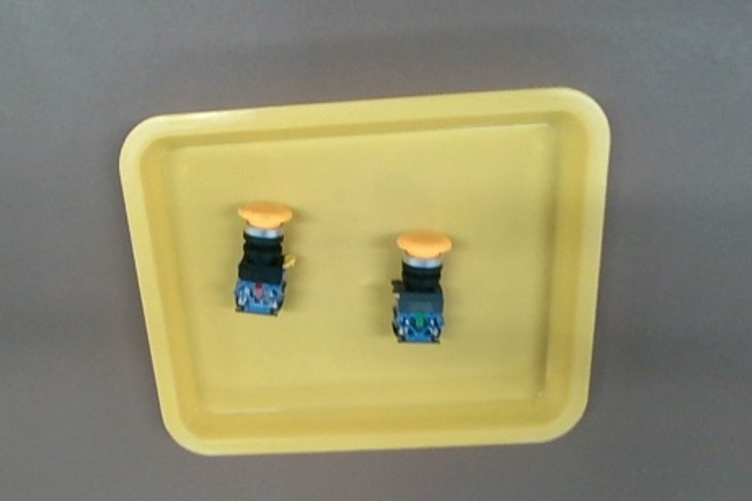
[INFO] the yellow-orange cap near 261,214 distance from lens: 0.438 m
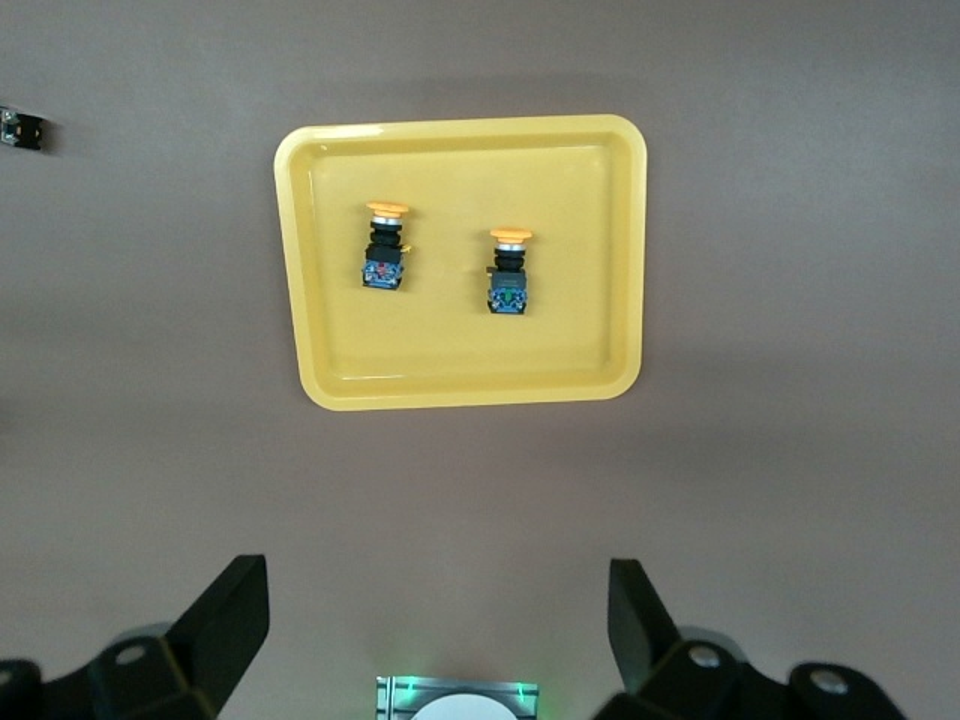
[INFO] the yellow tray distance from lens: 0.589 m
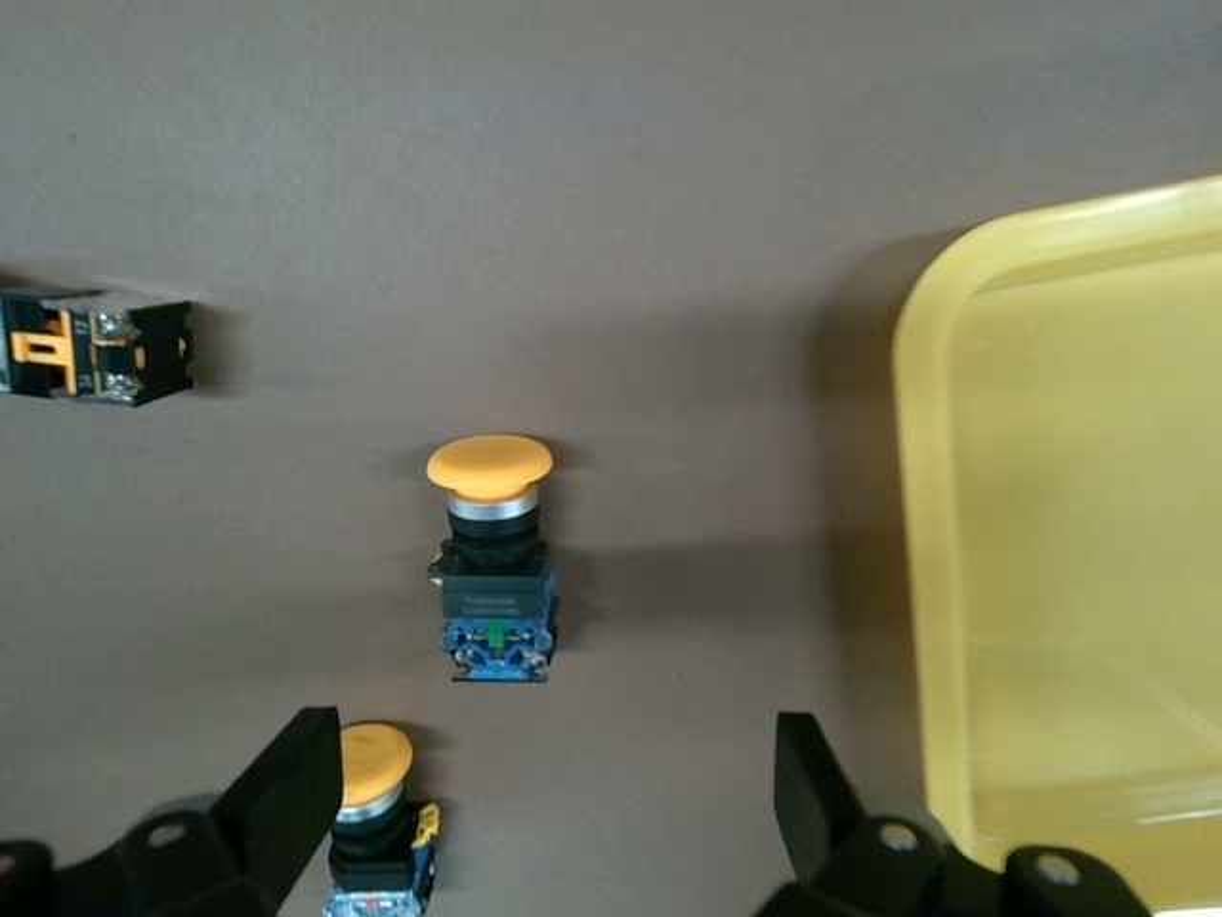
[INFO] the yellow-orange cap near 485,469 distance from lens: 0.223 m
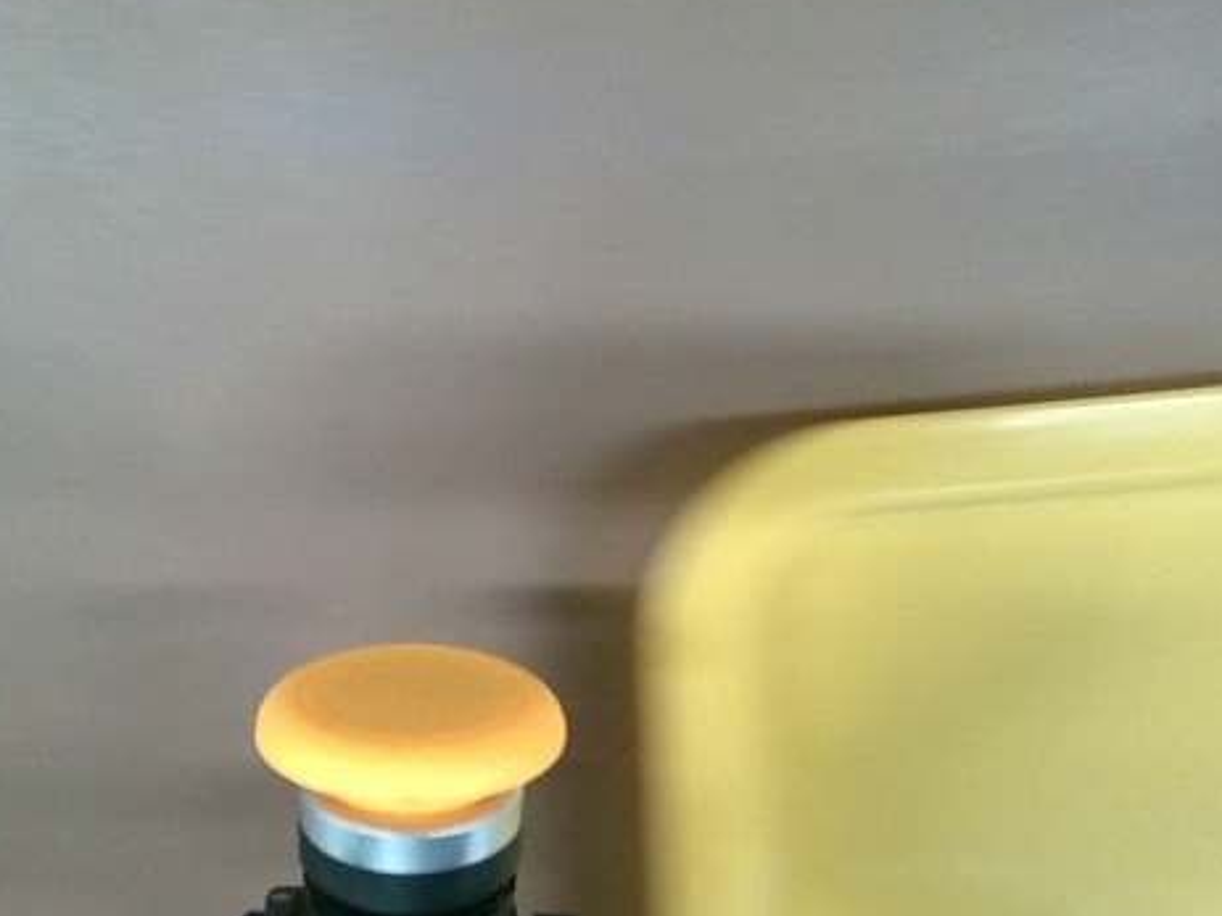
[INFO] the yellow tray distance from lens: 0.209 m
